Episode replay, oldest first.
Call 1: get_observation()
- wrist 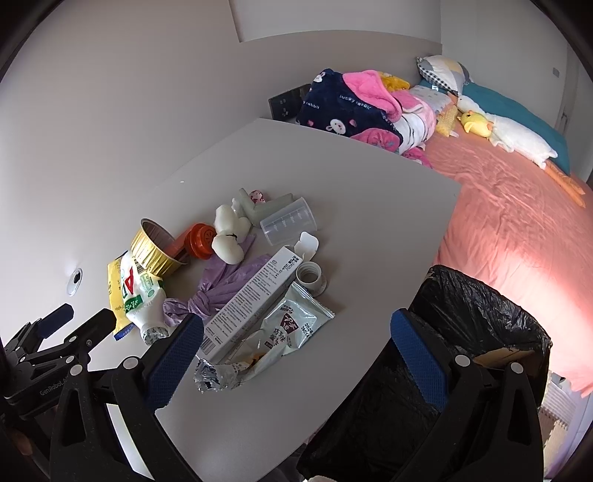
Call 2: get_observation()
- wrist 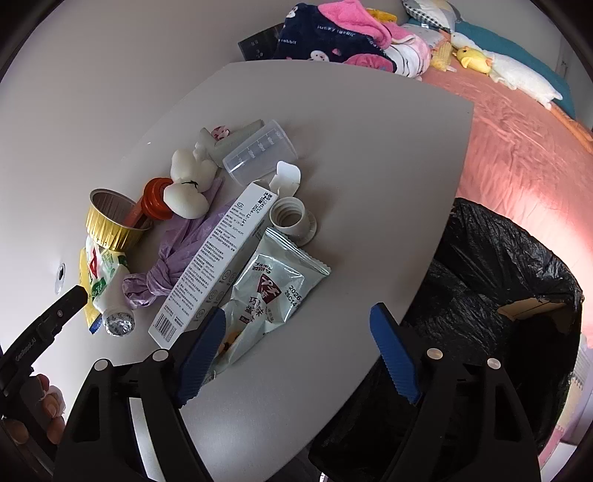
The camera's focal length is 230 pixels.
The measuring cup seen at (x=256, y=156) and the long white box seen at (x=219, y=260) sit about 8.9 centimeters from each other.
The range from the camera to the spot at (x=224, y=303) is 15.8 centimeters.
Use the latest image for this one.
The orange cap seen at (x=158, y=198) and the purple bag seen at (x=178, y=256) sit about 6.1 centimeters from each other.
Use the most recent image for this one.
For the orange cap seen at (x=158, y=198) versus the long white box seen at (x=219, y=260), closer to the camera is the long white box.
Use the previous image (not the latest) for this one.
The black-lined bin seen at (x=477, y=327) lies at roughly 29.9 centimeters from the camera.
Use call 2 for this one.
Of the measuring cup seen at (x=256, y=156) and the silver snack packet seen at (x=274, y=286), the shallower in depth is the silver snack packet.
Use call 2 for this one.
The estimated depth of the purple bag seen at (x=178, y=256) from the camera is 17.0 centimeters.
